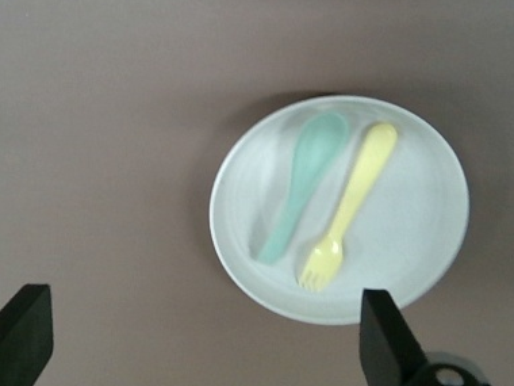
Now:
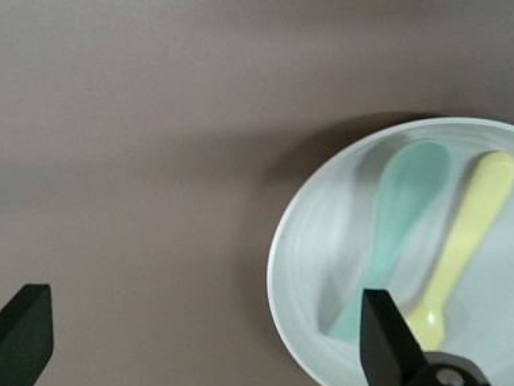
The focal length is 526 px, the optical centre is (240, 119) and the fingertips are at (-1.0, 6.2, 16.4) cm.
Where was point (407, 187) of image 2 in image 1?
[316, 148]
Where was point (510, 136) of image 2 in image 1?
[392, 112]
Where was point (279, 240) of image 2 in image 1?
[219, 184]
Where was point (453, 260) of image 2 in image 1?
[351, 204]
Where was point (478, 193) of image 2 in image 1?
[369, 153]
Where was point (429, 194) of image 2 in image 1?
[332, 153]
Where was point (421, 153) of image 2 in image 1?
[325, 122]
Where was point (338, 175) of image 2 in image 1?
[266, 135]
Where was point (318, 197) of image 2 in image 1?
[250, 152]
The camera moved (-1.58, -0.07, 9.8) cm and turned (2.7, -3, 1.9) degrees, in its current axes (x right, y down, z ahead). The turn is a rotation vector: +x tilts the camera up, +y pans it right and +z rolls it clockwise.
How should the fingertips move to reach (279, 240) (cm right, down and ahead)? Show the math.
Same point in image 1: (219, 184)
Lens distortion: small
Corrected for the turn = (219, 184) rotated by (-2.7, 3, -1.9) degrees = (249, 209)
Parallax in y = 209 - 240 = -31 px
Pixels from centre = 209 - 119 = 90 px
Depth = (focal length * move down - pixels from centre * move ahead) / parallax = (526 * (-0.07) - 90 * 9.8) / (-31) = (-36.82 - 882) / (-31) = -918.82 / (-31) = 29.6 cm
Right of the camera = (x - centre x) * depth / focal length = (279 - 240) * 29.6 / 526 = 2.2 cm
Down from the camera = (y - centre y) * depth / focal length = (240 - 119) * 29.6 / 526 = 6.8 cm
From the fingertips = (right, down, depth) - fingertips = (2.2, 6.8, 29.6) - (-1.0, 6.2, 16.4) = (3.2, 0.6, 13.2) cm
Would closing now pinch that exact spot? no
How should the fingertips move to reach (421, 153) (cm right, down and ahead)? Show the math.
Same point in image 1: (325, 122)
Lens distortion: small
Corrected for the turn = (325, 122) rotated by (-2.7, 3, -1.9) degrees = (354, 144)
Parallax in x = 354 - 421 = -67 px
Pixels from centre = 354 - 240 = 114 px
Depth = (focal length * move right - pixels from centre * move ahead) / parallax = (526 * (-1.58) - 114 * 9.8) / (-67) = (-831.08 - 1117.2) / (-67) = -1948.28 / (-67) = 29.1 cm
Right of the camera = (x - centre x) * depth / focal length = (421 - 240) * 29.1 / 526 = 10.0 cm
Down from the camera = (y - centre y) * depth / focal length = (153 - 119) * 29.1 / 526 = 1.9 cm
From the fingertips = (right, down, depth) - fingertips = (10.0, 1.9, 29.1) - (-1.0, 6.2, 16.4) = (11.0, -4.3, 12.7) cm
Would closing now pinch that exact spot? no
